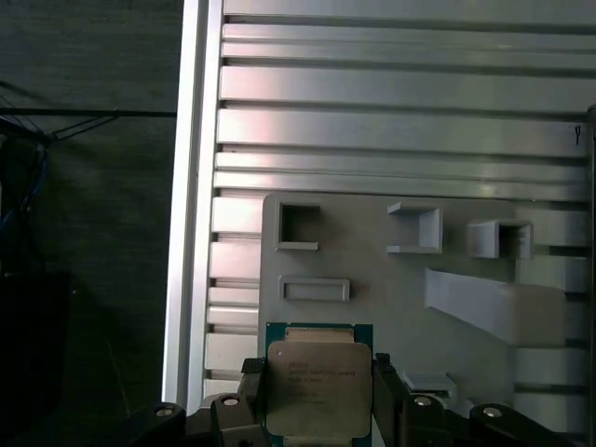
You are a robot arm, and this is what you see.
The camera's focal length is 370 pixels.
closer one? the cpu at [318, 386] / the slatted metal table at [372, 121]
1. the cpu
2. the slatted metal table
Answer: 1.
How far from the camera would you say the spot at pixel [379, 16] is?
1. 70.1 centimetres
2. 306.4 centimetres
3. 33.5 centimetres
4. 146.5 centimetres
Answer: 3.
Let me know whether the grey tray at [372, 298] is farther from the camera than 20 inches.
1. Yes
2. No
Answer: 2.
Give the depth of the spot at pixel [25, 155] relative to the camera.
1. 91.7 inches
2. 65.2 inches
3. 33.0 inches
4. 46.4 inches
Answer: 4.
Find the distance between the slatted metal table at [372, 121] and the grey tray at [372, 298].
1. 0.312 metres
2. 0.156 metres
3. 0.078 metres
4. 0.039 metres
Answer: 2.
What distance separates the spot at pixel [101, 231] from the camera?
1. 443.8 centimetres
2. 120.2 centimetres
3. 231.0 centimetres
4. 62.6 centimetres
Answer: 2.
